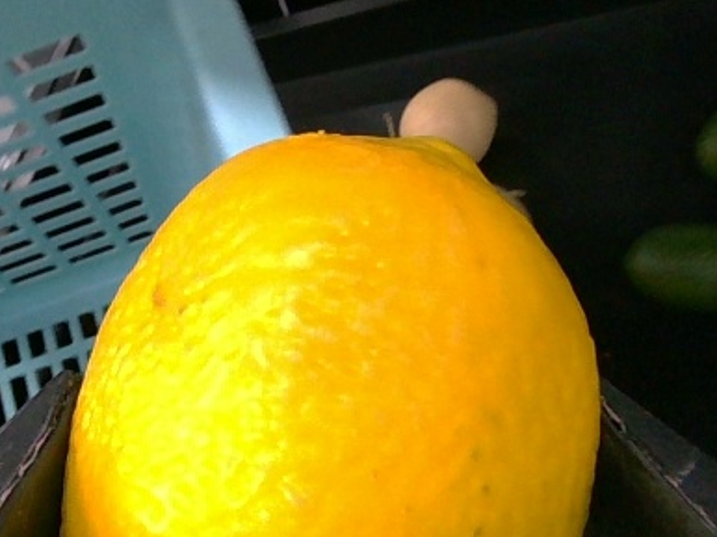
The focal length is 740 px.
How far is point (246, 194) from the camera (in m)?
0.08
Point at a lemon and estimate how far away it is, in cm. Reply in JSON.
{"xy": [333, 413], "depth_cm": 6.6}
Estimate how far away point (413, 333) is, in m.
0.07
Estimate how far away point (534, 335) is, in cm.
7.3
